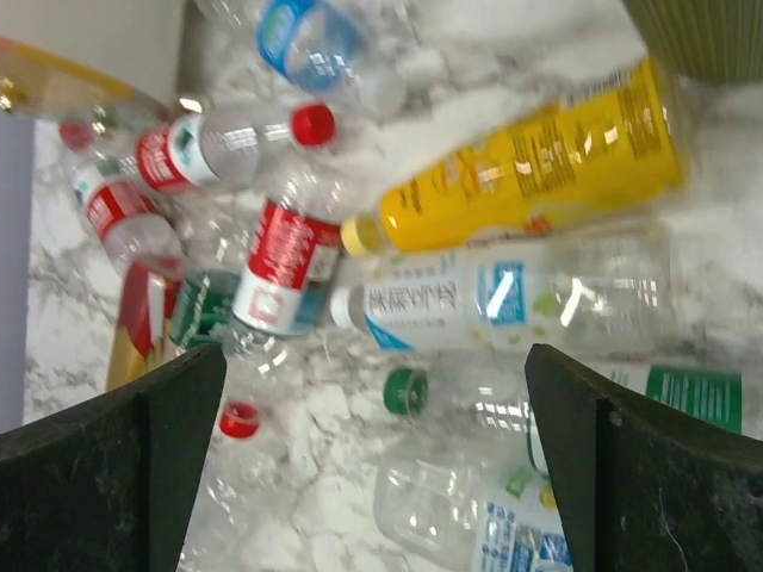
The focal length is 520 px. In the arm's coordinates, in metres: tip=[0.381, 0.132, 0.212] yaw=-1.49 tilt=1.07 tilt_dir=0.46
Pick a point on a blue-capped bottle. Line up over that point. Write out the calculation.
Blue-capped bottle: pixel (309, 38)
Where the gripper would land: (564, 339)
Gap right in the image ≈ -0.152 m
Gap up in the image ≈ 0.209 m
Image right, in the arm's axes = (cos(yaw), sin(yaw)) = (cos(-1.49), sin(-1.49)) = (0.081, -0.997)
Image up, in the arm's axes = (-sin(yaw), cos(yaw)) = (0.997, 0.081)
Move = gap right × image right + gap up × image up = -0.152 × (0.081, -0.997) + 0.209 × (0.997, 0.081) = (0.196, 0.168) m
New position = tip + move = (0.381, 0.132) + (0.196, 0.168) = (0.577, 0.300) m
Distance to move = √(0.196² + 0.168²) = 0.258 m
Already lined up (within 0.02 m)? 0.258 ≥ 0.02, so no
